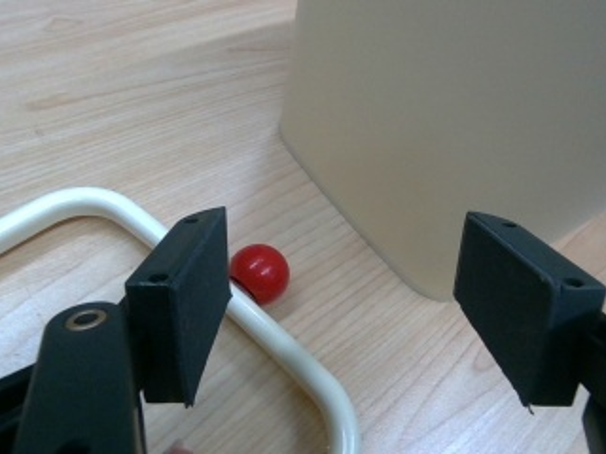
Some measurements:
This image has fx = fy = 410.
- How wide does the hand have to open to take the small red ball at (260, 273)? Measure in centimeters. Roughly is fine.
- The small red ball at (260, 273): about 2 centimeters.
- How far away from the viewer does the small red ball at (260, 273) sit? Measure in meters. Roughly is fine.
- I'd say 0.16 meters.
